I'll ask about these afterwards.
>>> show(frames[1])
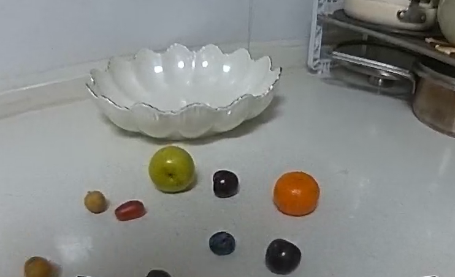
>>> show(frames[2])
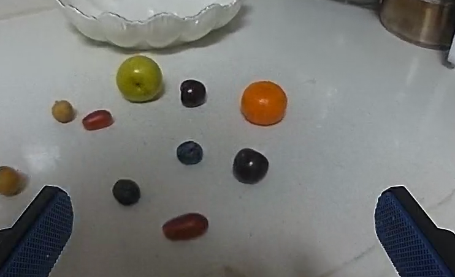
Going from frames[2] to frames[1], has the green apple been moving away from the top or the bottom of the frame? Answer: the top
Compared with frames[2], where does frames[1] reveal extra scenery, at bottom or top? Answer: top
